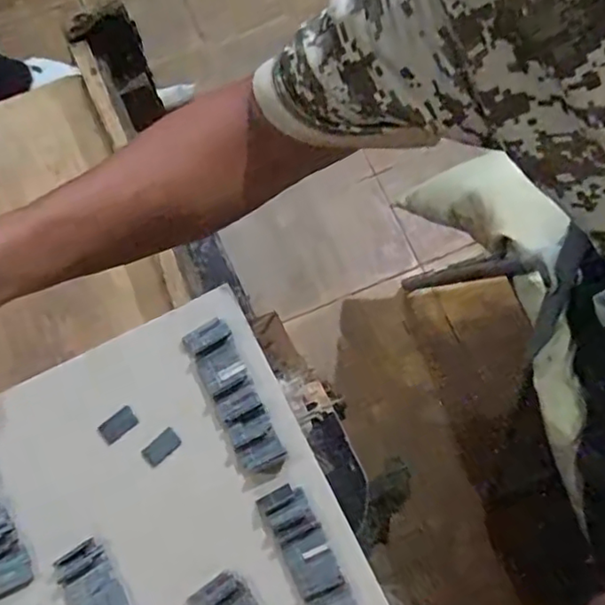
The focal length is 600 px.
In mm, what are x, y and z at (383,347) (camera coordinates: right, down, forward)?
(146, 80, 1072)

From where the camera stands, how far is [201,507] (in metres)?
0.31

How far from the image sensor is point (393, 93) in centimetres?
32.6

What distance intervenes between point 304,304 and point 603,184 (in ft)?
2.60

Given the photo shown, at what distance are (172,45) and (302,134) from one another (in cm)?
92.5

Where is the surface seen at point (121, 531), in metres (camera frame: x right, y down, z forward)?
(-0.093, 0.118, 0.308)

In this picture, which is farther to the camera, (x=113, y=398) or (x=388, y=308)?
(x=388, y=308)

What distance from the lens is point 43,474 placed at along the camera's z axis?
31.2cm

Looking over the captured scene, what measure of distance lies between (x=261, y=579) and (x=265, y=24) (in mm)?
1183

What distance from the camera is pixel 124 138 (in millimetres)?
765

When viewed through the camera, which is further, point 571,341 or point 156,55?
point 156,55

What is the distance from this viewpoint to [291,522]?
30.6 cm

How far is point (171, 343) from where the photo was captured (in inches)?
12.97

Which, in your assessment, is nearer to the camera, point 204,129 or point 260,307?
point 204,129

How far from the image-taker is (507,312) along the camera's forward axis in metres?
1.09

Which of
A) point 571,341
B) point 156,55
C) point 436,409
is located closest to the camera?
point 571,341

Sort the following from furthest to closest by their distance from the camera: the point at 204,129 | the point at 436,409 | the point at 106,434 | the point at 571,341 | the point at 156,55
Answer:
the point at 156,55 > the point at 436,409 > the point at 571,341 > the point at 204,129 > the point at 106,434

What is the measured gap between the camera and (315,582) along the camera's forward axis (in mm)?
299

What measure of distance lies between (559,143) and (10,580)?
0.36 metres

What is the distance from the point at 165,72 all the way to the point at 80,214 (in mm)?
927

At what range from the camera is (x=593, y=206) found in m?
0.33

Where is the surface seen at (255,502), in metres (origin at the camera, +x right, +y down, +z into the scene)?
(-0.024, 0.105, 0.313)
